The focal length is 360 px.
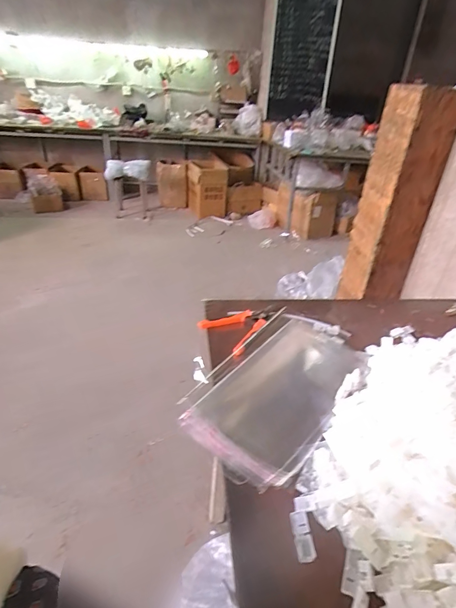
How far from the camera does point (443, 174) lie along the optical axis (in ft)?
4.318

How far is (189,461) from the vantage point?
127.6 cm

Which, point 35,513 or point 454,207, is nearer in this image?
point 35,513

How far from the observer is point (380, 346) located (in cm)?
74.5

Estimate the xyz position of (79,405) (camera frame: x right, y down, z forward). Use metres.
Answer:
(-0.649, 0.444, 1.578)

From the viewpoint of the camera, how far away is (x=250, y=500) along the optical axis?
50.9 centimetres

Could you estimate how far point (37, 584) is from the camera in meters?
0.332

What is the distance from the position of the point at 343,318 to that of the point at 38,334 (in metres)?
1.591

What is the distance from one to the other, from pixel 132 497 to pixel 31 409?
63.0cm

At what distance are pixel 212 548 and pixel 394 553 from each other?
721 mm

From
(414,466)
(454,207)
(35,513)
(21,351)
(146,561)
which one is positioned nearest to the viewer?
(414,466)

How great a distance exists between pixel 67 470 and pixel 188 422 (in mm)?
968

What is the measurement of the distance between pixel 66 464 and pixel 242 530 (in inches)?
41.54

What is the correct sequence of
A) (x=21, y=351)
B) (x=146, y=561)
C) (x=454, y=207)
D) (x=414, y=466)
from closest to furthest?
1. (x=414, y=466)
2. (x=146, y=561)
3. (x=454, y=207)
4. (x=21, y=351)

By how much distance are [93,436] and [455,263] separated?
4.868 feet

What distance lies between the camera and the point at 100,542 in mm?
1079

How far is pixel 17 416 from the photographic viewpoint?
4.853ft

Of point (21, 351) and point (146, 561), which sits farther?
point (21, 351)

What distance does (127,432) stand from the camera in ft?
4.728

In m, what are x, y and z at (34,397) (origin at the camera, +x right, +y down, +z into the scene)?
(-0.842, 0.409, 1.572)

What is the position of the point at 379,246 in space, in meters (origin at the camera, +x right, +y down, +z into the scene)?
(0.612, -0.234, 1.459)

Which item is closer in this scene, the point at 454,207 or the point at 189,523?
the point at 189,523

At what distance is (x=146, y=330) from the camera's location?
1.992 meters
